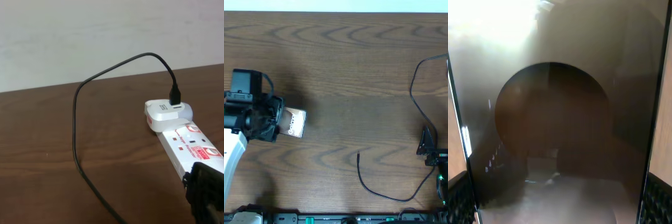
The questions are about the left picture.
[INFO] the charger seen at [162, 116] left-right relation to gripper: right
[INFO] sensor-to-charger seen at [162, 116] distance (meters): 0.320
